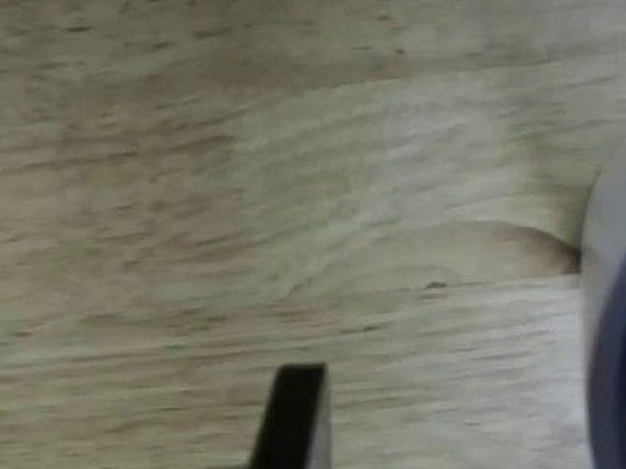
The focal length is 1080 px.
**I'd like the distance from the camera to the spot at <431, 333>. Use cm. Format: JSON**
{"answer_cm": 26.4}

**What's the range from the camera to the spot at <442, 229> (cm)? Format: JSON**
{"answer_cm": 25.9}

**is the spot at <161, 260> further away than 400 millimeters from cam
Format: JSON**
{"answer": false}

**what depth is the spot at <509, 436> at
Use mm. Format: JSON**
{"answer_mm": 264}

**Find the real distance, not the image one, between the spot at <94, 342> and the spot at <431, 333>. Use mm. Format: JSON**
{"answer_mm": 86}

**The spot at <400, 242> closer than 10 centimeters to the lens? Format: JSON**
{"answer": false}

